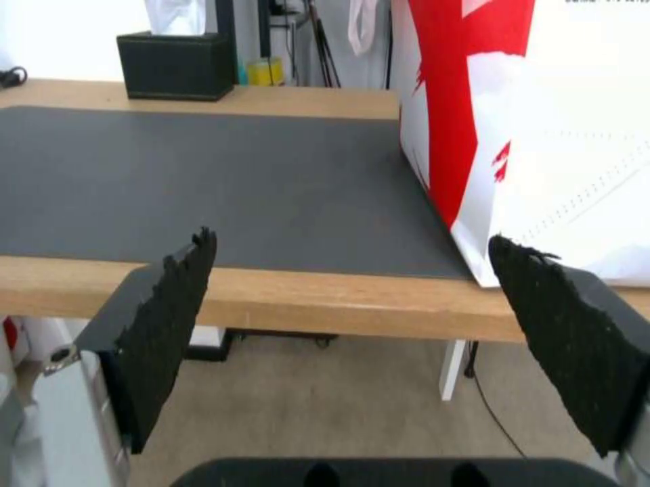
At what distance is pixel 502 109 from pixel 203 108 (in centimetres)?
60.0

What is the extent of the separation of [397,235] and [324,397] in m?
1.00

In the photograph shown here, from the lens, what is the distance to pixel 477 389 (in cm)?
125.4

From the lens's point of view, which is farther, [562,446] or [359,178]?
[562,446]

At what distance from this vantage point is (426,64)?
11.28 inches

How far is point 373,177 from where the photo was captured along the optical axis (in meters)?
0.42

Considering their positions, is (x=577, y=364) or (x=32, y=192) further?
(x=32, y=192)

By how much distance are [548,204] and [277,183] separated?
283 mm

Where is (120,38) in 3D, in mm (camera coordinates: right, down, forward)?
(-422, -323, 671)

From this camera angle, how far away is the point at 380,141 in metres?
0.52

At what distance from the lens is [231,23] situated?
0.92 m

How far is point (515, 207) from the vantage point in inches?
8.93

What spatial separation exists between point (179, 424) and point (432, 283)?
1.13m

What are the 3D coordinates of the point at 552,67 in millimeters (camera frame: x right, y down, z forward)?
(137, -81, 195)

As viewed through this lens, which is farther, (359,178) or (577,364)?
(359,178)

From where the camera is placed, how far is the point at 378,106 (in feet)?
2.26

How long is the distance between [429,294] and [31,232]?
1.279ft

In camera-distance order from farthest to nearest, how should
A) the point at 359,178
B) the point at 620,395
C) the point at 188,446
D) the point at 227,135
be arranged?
the point at 188,446 > the point at 227,135 > the point at 359,178 > the point at 620,395

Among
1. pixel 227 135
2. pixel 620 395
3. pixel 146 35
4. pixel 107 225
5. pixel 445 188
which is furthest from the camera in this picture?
pixel 146 35

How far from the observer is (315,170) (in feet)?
1.44

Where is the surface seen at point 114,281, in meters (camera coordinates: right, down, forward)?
(-0.177, 0.023, 0.275)

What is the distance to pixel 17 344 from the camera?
1221mm

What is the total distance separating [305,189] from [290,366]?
100.3cm
